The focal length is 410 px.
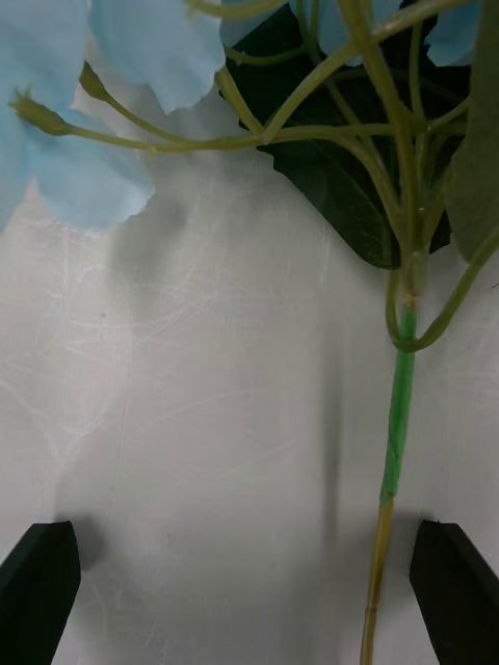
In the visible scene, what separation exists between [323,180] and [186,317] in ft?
0.147

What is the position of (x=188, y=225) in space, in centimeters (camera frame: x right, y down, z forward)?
(-1.4, -2.6, 9.8)

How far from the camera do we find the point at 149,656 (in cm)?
10.8

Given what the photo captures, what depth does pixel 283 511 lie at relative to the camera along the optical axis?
10.4 cm

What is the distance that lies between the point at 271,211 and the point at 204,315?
30 mm

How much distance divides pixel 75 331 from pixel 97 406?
1.9 cm

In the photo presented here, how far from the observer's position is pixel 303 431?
0.102m

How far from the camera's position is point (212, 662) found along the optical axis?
108 millimetres

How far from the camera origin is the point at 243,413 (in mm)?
102

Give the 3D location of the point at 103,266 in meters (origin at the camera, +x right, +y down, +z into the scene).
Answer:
(-0.035, -0.016, 0.099)

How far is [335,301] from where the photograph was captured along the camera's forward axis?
0.099 metres

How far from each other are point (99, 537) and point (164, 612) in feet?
0.088

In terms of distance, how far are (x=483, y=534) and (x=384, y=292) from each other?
68 mm

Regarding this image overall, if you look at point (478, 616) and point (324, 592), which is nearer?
point (478, 616)

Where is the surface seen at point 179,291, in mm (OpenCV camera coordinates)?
(-17, -10, 99)

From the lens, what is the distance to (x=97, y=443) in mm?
103

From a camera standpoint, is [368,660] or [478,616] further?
[368,660]

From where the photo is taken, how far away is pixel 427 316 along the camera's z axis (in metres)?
0.099

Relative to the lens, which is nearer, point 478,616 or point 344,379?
point 478,616

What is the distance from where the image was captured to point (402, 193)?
90mm
